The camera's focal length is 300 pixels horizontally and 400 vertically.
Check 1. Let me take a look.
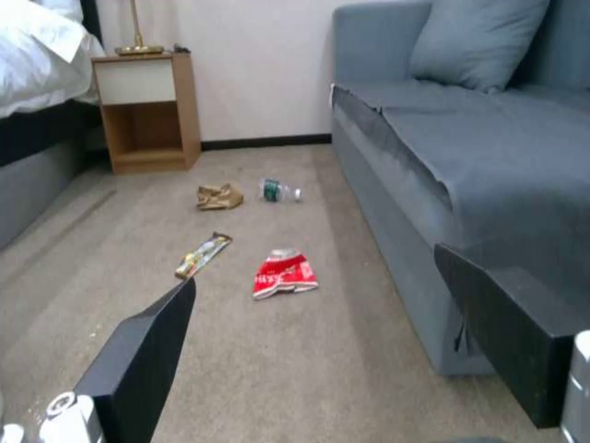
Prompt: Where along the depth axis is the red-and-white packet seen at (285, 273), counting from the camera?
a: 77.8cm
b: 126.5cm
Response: a

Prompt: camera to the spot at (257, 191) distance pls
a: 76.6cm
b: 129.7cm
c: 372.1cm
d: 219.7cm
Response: b

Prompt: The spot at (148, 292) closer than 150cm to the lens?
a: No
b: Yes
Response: b

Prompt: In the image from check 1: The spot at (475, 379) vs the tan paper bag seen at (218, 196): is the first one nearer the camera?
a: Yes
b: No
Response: a

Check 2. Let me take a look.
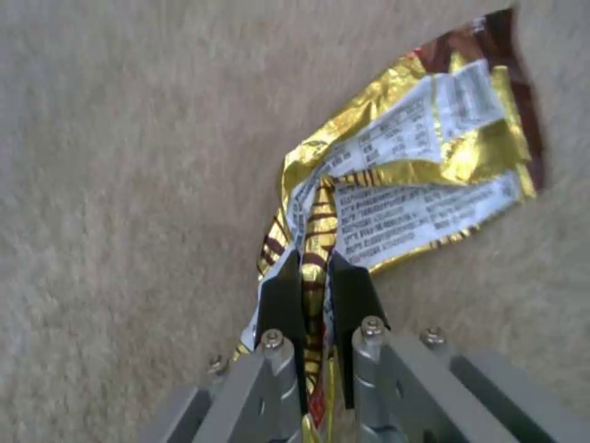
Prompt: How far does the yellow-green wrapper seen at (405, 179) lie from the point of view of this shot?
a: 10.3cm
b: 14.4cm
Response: b

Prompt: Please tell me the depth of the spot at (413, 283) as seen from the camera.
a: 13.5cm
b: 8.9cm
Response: a

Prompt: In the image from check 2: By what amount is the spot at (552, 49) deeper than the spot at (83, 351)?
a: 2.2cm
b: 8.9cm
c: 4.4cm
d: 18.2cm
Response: c

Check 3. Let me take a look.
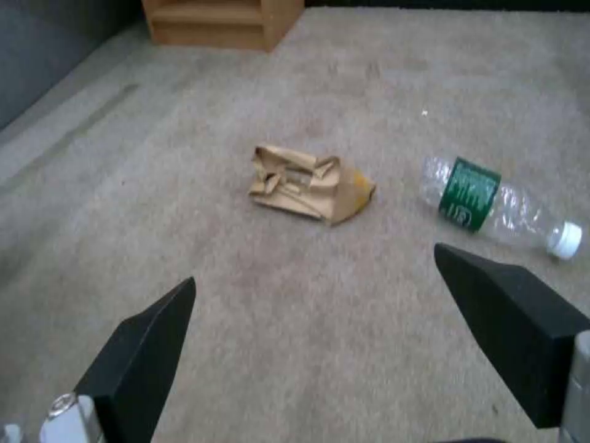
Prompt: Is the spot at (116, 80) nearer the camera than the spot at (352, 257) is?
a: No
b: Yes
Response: a

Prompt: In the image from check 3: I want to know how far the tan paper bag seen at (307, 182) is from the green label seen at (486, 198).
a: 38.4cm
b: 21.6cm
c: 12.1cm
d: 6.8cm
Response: b

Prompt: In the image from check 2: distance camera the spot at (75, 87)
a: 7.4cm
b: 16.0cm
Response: b

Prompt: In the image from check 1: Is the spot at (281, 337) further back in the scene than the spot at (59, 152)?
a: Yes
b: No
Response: b

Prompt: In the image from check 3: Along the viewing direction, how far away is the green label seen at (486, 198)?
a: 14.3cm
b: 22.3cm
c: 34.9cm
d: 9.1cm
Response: c

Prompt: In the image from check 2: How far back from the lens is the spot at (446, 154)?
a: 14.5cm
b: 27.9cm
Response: a

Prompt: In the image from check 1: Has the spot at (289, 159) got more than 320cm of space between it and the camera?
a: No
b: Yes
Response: a

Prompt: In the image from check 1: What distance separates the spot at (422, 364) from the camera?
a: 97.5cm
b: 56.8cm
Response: b

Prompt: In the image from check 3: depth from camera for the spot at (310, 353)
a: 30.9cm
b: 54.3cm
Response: a

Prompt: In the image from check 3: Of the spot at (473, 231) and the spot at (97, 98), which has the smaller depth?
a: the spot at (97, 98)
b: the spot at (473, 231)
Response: b

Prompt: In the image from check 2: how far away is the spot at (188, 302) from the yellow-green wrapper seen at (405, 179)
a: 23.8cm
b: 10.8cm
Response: b

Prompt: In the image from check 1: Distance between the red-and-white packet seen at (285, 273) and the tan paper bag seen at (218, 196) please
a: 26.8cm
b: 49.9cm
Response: b

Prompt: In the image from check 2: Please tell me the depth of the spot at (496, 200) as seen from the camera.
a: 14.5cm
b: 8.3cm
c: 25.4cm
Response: a

